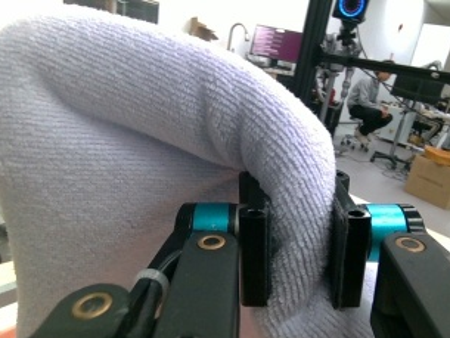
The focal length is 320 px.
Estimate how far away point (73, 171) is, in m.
0.094
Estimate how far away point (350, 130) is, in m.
4.461
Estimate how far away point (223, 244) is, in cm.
7.0
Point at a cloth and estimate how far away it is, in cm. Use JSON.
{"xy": [90, 83], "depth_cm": 8.7}
